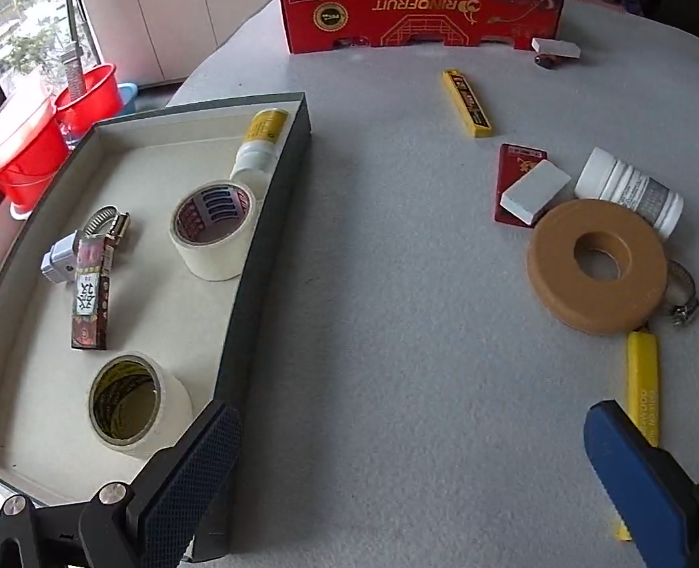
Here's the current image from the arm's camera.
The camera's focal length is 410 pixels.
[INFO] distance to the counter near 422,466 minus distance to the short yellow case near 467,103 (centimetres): -12.6
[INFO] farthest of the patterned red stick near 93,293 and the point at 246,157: point at 246,157
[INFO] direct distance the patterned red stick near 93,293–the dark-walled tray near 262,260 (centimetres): 10.5
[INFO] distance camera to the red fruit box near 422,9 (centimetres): 33.6
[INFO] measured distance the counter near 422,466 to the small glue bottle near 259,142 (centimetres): 20.2
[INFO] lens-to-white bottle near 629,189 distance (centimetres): 19.7
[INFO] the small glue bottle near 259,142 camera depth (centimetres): 23.9
